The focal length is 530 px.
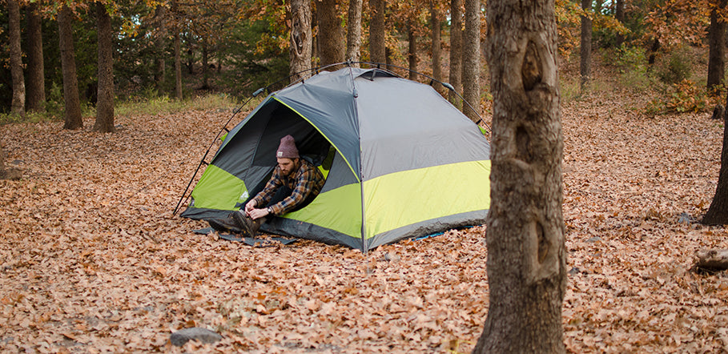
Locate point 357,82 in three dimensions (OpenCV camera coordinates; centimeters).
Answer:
(-8, -113, 635)

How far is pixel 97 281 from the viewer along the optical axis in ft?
15.4

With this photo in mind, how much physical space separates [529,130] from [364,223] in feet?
10.4

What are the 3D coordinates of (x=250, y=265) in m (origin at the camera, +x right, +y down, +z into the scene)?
(-1.10, 0.86, 5.15)

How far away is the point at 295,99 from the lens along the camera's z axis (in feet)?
20.6

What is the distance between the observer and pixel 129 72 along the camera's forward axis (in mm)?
22344

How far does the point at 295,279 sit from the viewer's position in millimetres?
4727

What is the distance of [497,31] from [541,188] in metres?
0.79

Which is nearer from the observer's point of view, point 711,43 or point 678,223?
point 678,223

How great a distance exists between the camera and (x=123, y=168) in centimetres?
1006

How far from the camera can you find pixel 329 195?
603 cm

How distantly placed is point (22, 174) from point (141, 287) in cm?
609

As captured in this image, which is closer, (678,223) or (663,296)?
(663,296)

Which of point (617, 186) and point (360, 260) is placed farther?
point (617, 186)

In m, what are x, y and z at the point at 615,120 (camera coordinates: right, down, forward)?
(6.14, -1.38, 13.01)

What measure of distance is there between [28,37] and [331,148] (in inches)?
524

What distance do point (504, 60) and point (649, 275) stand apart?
8.77 ft

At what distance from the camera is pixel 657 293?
389cm

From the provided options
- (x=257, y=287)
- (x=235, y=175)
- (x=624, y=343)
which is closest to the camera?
(x=624, y=343)

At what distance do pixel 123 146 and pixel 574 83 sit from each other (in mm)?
15189

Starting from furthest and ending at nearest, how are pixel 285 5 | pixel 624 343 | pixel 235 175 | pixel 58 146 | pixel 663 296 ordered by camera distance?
1. pixel 285 5
2. pixel 58 146
3. pixel 235 175
4. pixel 663 296
5. pixel 624 343

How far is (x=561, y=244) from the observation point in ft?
8.64

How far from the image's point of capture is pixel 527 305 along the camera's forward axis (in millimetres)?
2643
